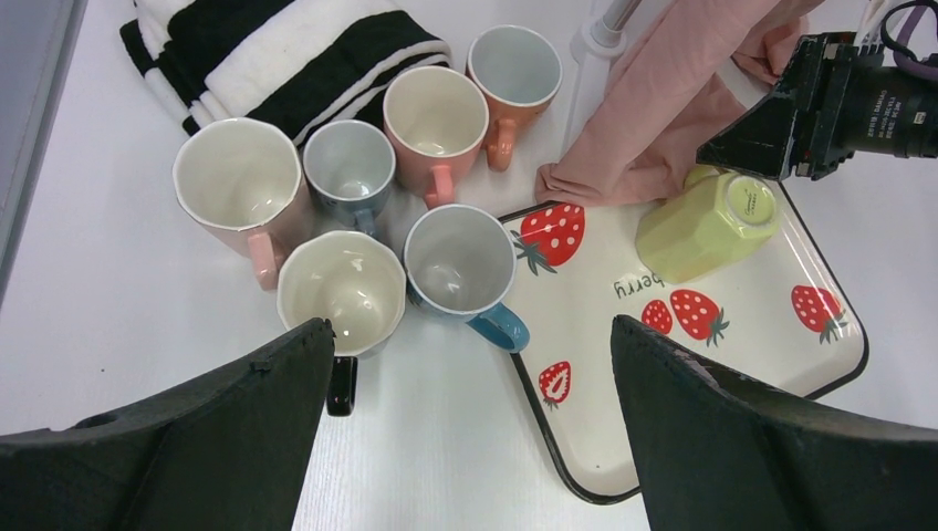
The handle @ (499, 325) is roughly 1.5in across.
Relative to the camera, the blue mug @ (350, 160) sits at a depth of 15.8in.
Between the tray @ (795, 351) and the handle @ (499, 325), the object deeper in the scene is the tray.
